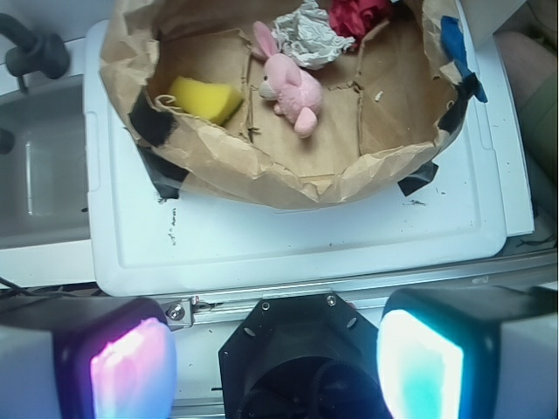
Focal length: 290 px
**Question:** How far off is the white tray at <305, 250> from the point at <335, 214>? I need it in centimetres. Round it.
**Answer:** Best guess: 5 centimeters.

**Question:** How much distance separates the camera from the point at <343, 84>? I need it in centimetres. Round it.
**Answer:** Around 28 centimeters.

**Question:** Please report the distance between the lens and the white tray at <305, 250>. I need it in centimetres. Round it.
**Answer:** The white tray at <305, 250> sits about 28 centimeters away.

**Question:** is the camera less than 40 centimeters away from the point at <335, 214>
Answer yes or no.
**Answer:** Yes

